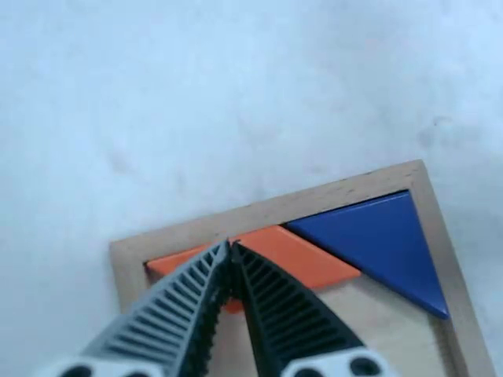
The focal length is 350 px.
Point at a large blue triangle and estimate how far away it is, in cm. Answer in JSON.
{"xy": [376, 235], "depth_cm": 12.7}
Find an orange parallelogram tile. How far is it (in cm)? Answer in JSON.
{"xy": [302, 259], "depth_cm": 12.4}
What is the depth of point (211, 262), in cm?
11.5
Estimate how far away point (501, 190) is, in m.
0.144
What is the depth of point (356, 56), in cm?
14.8
